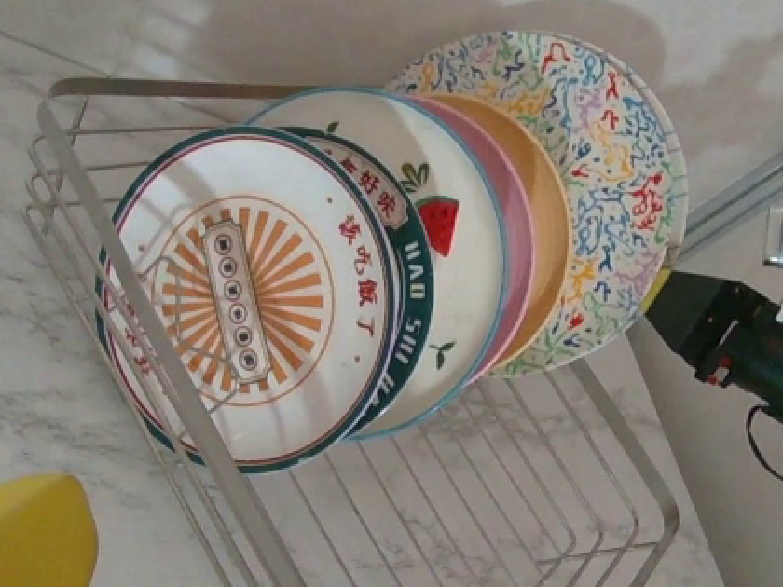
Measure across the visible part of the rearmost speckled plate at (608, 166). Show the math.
True size ≈ 24.8 cm
Edge pixels: (505, 32), (616, 337)
Apparent size = sqrt((616 - 505)^2 + (337 - 32)^2) = 325 px
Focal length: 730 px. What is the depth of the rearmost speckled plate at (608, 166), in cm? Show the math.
Depth = focal length * true size / apparent size = 730 * 24.8 / 325 = 55.7 cm
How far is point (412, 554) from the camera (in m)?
0.496
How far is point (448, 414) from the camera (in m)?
0.596
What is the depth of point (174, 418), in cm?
39.9
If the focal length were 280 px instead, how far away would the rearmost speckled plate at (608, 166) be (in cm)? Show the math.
Depth = focal length * true size / apparent size = 280 * 24.8 / 325 = 21.4 cm
